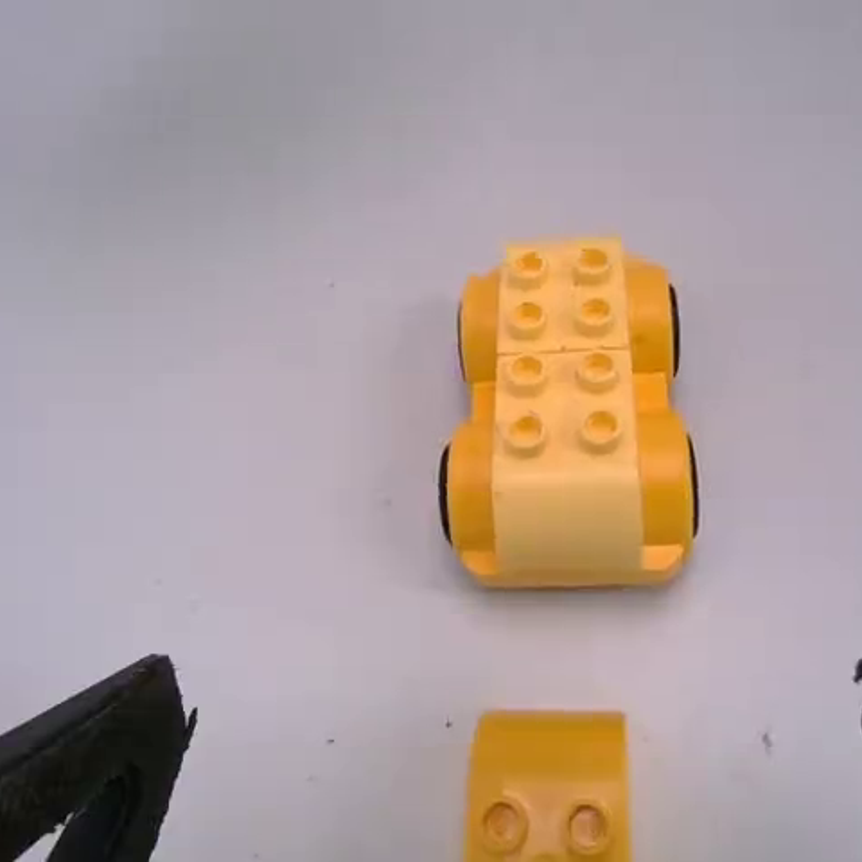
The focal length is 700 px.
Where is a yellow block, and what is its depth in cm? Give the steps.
Pixel: (548, 791)
Edge pixels: (467, 786), (627, 786)
Size in pixels = 627 − 467 = 160 px
True size ≈ 3.1 cm
Depth = focal length × true size / size in pixels = 700 × 3.1 / 160 = 13.6 cm
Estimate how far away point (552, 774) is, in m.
0.14
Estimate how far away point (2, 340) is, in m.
0.25
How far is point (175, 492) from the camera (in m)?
0.21
